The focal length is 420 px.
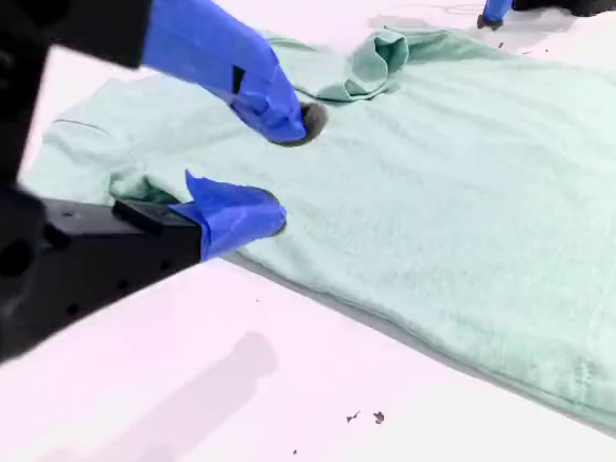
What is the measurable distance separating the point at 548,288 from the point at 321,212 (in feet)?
0.484

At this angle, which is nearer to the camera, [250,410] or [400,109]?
[250,410]

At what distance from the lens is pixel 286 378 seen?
8.57 inches

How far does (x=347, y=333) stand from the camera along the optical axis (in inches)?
9.26

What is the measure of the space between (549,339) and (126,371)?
0.227 metres

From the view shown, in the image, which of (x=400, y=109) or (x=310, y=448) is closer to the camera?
(x=310, y=448)

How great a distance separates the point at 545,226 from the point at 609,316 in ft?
0.219

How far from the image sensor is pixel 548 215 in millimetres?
274

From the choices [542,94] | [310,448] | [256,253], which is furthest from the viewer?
[542,94]

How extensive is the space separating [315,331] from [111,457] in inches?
4.59

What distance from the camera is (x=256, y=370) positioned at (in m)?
0.222

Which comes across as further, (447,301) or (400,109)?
(400,109)

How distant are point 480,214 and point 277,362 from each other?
0.544 feet

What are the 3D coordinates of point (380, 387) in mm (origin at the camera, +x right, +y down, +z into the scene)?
(37, 79, 211)

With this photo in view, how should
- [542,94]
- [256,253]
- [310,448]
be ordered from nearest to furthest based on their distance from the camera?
1. [310,448]
2. [256,253]
3. [542,94]

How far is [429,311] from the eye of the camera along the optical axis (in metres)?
0.236

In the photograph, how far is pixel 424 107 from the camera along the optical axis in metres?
0.374

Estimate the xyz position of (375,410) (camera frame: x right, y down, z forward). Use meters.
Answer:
(0.033, 0.088, 0.203)

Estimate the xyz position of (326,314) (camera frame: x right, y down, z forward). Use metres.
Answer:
(0.011, 0.049, 0.245)

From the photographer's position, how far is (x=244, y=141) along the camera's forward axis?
358mm

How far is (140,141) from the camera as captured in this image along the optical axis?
14.78 inches

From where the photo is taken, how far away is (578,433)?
0.190 meters

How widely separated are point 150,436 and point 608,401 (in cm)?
21.8
